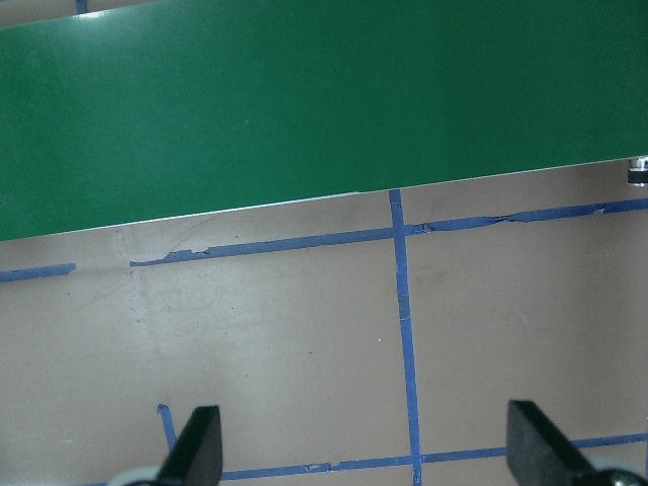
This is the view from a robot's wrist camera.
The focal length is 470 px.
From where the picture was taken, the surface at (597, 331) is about 44.4 centimetres away.
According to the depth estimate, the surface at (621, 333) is 44.4 centimetres from the camera.
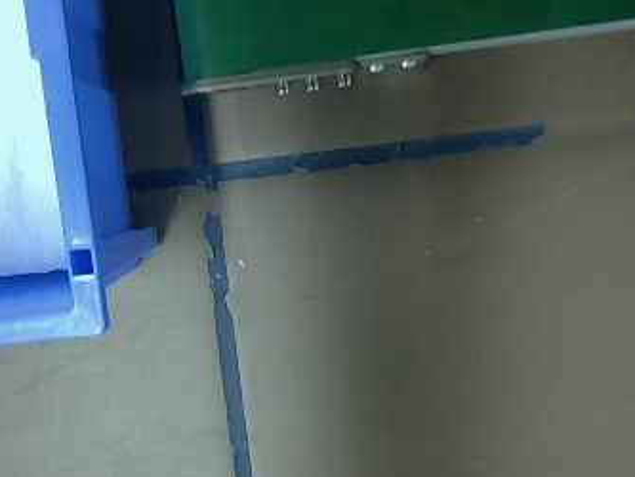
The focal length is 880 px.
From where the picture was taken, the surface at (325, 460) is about 49.3 centimetres away.
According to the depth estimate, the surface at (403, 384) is 49.0 centimetres from the camera.
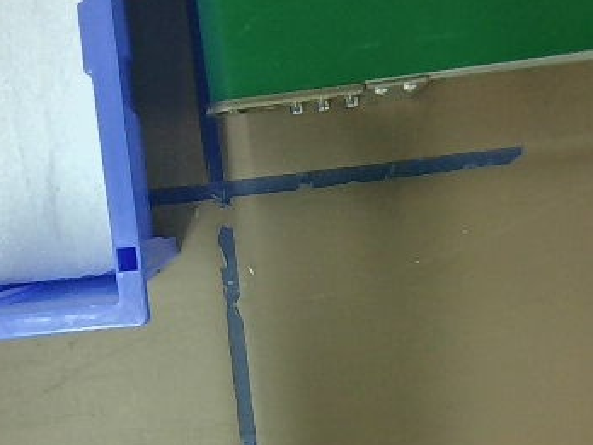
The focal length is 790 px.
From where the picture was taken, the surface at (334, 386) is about 48.2 centimetres away.
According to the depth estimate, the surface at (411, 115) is 48.4 centimetres from the camera.
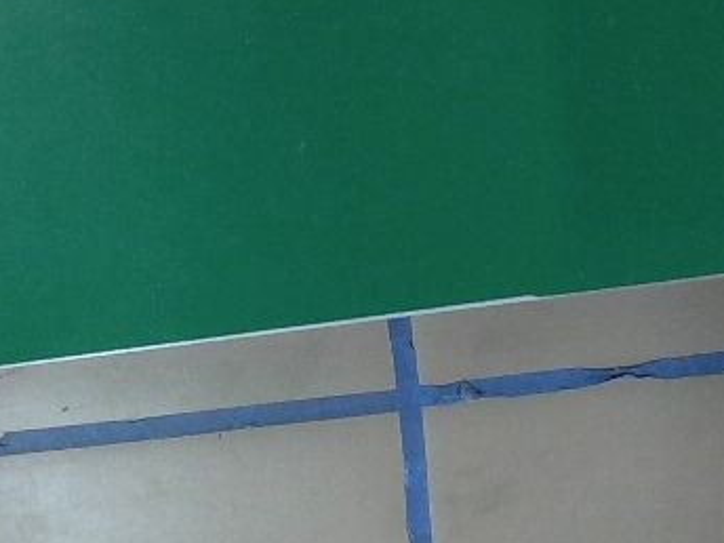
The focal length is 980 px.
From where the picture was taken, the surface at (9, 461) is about 41.7 centimetres away.
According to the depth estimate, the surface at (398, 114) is 33.8 centimetres from the camera.
